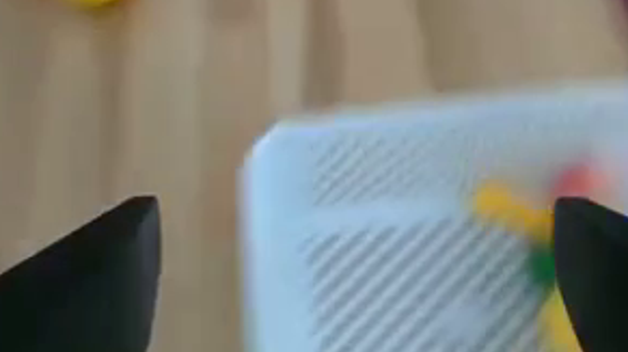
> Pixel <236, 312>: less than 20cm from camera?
No.
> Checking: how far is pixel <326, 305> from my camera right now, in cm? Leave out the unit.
35.6
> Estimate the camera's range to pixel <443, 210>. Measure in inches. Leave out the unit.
14.7
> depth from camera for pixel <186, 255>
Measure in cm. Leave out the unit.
37.0
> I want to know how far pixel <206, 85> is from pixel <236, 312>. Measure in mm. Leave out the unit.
136
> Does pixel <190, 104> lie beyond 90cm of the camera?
No.
